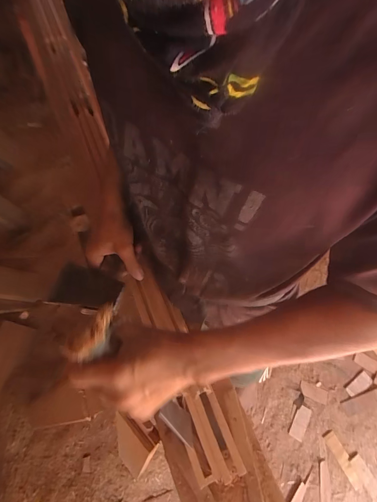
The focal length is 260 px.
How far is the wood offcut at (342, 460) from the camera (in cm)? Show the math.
Endpoints: (326, 432), (361, 488)
True size ~ 26.4 cm
Size in pixels = sqrt((361 - 326)**2 + (488 - 432)**2) = 66 px
Distance from the camera = focal length * true size / size in pixels = 260 * 26.4 / 66 = 104.0 cm
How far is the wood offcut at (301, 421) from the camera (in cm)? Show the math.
Endpoints: (306, 406), (293, 438)
True size ~ 14.5 cm
Size in pixels = sqrt((306 - 293)**2 + (438 - 406)**2) = 35 px
Distance from the camera = focal length * true size / size in pixels = 260 * 14.5 / 35 = 107.7 cm
